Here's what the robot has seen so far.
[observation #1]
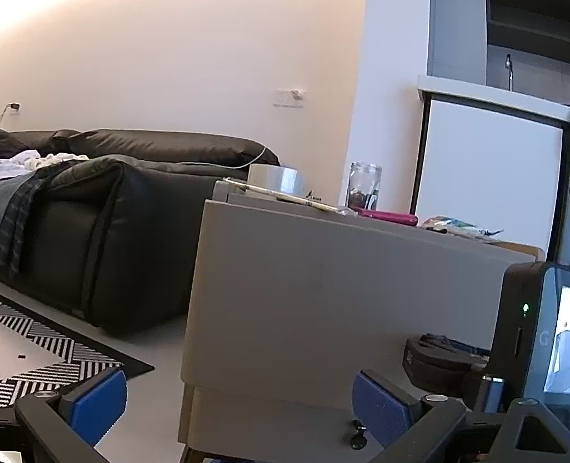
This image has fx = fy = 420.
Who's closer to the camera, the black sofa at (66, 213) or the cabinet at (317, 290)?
The cabinet
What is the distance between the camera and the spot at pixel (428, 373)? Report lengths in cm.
21.0 cm
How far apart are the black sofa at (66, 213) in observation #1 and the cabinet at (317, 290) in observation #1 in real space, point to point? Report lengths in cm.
101.5 cm
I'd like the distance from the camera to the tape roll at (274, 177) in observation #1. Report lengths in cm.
63.1 cm
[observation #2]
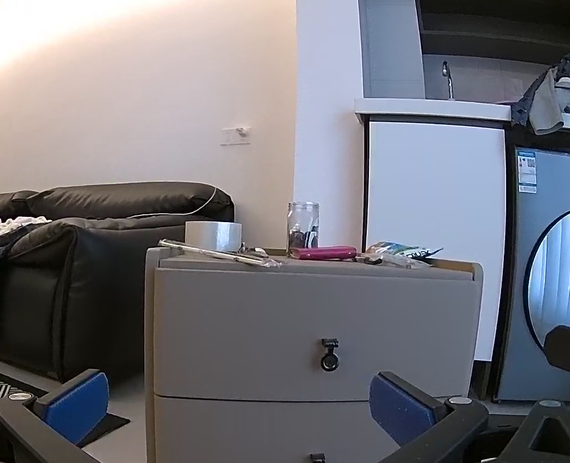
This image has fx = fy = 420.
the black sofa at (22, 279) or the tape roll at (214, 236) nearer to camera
The tape roll
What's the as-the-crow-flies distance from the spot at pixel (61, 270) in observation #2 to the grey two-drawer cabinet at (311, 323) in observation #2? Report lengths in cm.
84.5 cm
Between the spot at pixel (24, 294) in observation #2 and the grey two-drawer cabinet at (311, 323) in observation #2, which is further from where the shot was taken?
The spot at pixel (24, 294) in observation #2
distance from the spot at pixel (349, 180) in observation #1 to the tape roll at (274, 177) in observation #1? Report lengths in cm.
21.1 cm
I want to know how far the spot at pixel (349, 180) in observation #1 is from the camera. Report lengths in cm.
78.8 cm
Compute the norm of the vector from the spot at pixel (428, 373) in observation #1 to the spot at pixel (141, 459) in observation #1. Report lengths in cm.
58.4 cm
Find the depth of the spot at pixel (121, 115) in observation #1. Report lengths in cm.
243.7 cm
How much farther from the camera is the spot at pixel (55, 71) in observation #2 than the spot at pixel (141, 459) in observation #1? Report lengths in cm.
192.3 cm
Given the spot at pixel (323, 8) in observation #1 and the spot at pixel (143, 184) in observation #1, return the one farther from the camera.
The spot at pixel (323, 8) in observation #1
